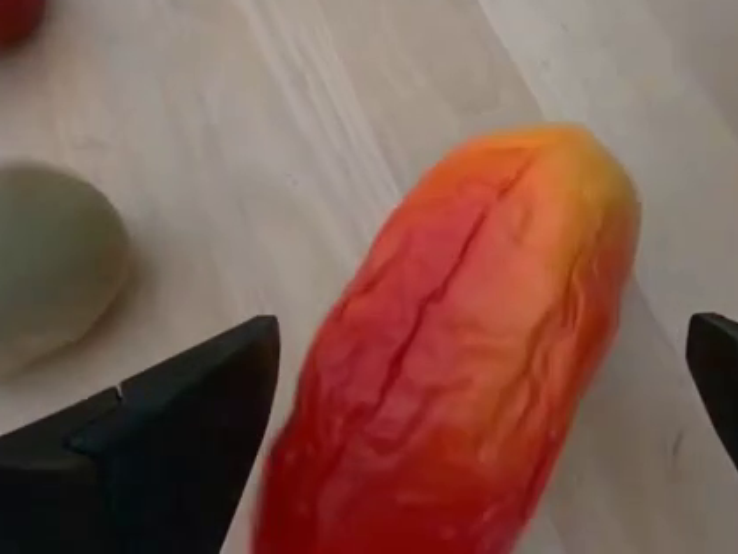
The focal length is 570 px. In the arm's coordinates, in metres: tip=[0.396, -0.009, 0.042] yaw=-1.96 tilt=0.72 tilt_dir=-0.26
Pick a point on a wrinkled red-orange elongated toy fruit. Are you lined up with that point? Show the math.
Wrinkled red-orange elongated toy fruit: at (466, 335)
Spot straight below the gripper: (482, 337)
Error right in the image ≈ -0.003 m
Error up in the image ≈ -0.001 m
Image right, in the arm's axes = (cos(yaw), sin(yaw)) = (cos(-1.96), sin(-1.96)) = (-0.379, -0.925)
Image up, in the arm's axes = (-sin(yaw), cos(yaw)) = (0.925, -0.379)
Move = error right · image right + error up · image up = -0.003 · (-0.379, -0.925) + (-0.001) · (0.925, -0.379) = (0.000, 0.003) m
New position = tip + move = (0.396, -0.009) + (0.000, 0.003) = (0.396, -0.006) m
Length of the move = √(0.000² + 0.003²) = 0.003 m
Lined up (within 0.02 m)? 0.003 < 0.02, so yes
